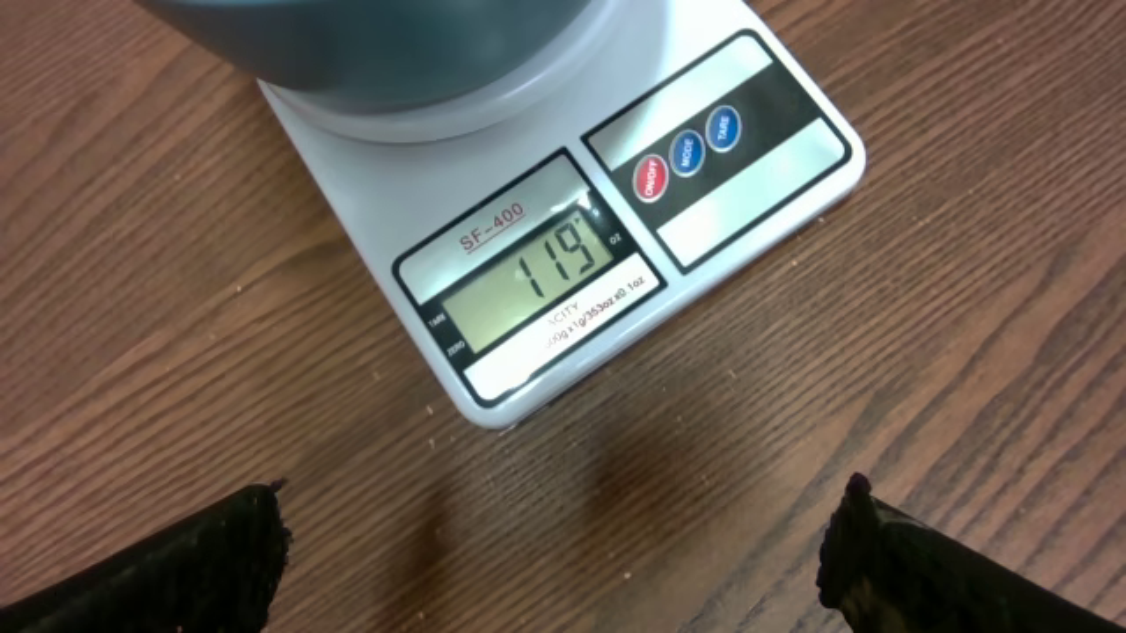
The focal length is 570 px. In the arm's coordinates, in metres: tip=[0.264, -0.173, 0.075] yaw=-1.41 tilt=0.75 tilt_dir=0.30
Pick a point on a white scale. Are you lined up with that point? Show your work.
White scale: at (556, 201)
Where the gripper would land if it went straight down: (594, 505)
Error right in the picture ≈ -0.009 m
Error up in the picture ≈ 0.092 m
Picture right, in the arm's axes = (cos(yaw), sin(yaw)) = (cos(-1.41), sin(-1.41)) = (0.160, -0.987)
Picture up, in the arm's axes = (-sin(yaw), cos(yaw)) = (0.987, 0.160)
Move = error right · picture right + error up · picture up = -0.009 · (0.160, -0.987) + 0.092 · (0.987, 0.160) = (0.089, 0.024) m
Goal = tip + move = (0.264, -0.173) + (0.089, 0.024) = (0.353, -0.149) m
Distance to move = √(0.089² + 0.024²) = 0.092 m
Lined up (within 0.02 m)? 0.092 ≥ 0.02, so no
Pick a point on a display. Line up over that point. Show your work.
Display: at (553, 261)
Where the gripper would land if it went straight down: (594, 505)
Error right in the picture ≈ -0.011 m
Error up in the picture ≈ 0.072 m
Picture right, in the arm's axes = (cos(yaw), sin(yaw)) = (cos(-1.41), sin(-1.41)) = (0.160, -0.987)
Picture up, in the arm's axes = (-sin(yaw), cos(yaw)) = (0.987, 0.160)
Move = error right · picture right + error up · picture up = -0.011 · (0.160, -0.987) + 0.072 · (0.987, 0.160) = (0.069, 0.022) m
Goal = tip + move = (0.264, -0.173) + (0.069, 0.022) = (0.333, -0.151) m
Distance to move = √(0.069² + 0.022²) = 0.072 m
Lined up already (within 0.02 m)? 0.072 ≥ 0.02, so no
